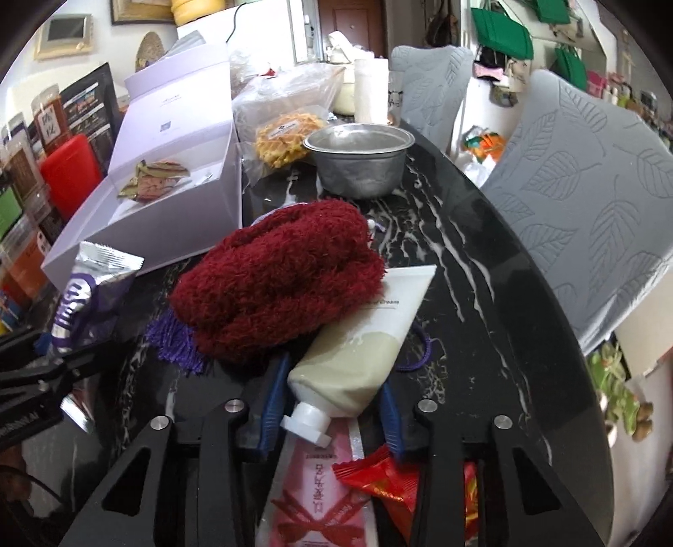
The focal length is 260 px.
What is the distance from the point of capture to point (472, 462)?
6.2 centimetres

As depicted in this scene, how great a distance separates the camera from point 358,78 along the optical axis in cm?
25.6

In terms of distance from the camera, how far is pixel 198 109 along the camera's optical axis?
294mm

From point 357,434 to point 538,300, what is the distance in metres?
0.15

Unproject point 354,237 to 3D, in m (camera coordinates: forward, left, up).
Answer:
(0.107, -0.010, 0.021)

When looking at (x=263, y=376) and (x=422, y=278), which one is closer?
(x=263, y=376)

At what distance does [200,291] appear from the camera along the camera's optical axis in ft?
0.33

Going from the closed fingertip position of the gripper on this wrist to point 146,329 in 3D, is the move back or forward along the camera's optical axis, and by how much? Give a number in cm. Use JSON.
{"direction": "forward", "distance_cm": 2.1}

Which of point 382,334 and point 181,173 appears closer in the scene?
point 382,334

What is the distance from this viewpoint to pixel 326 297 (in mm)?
105

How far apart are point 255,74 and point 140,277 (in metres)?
0.74

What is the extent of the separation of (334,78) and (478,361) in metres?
0.38

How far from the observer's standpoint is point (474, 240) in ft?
0.60

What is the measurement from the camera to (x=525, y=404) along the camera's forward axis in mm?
102

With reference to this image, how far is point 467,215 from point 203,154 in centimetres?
35.3

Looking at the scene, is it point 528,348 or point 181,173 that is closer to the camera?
point 528,348

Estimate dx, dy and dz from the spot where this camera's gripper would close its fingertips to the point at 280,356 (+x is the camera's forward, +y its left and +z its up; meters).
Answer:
(-0.018, 0.024, 0.006)

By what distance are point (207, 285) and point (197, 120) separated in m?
0.34

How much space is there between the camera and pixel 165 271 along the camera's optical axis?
0.19 meters

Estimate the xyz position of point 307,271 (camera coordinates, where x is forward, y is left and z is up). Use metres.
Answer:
(0.104, 0.009, 0.007)

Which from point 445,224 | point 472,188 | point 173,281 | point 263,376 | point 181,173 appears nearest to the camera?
point 263,376

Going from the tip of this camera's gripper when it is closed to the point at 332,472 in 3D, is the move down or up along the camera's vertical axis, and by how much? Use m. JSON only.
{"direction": "down", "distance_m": 0.042}

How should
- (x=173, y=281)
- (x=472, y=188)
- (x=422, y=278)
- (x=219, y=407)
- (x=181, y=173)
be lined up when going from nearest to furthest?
(x=219, y=407)
(x=422, y=278)
(x=173, y=281)
(x=472, y=188)
(x=181, y=173)

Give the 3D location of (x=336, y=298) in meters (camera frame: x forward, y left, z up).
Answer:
(0.106, -0.002, -0.005)

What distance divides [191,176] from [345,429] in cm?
35.8

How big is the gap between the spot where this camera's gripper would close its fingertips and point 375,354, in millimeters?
37

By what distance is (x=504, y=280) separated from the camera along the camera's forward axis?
158 millimetres
